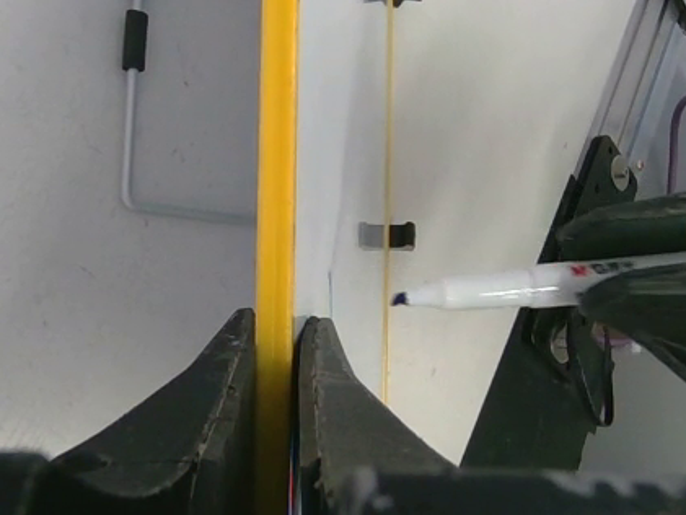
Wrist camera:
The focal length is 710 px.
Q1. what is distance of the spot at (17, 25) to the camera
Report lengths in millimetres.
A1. Approximately 282 mm.

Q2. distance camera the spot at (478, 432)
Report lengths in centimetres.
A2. Estimated at 48.2 cm.

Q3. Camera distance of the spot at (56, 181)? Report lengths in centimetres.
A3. Looks like 29.3 cm.

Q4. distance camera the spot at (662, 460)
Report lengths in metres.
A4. Close to 0.661 m.

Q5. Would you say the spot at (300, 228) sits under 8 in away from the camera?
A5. yep

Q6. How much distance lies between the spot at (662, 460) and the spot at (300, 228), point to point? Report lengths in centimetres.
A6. Around 64.3 cm, point to point.

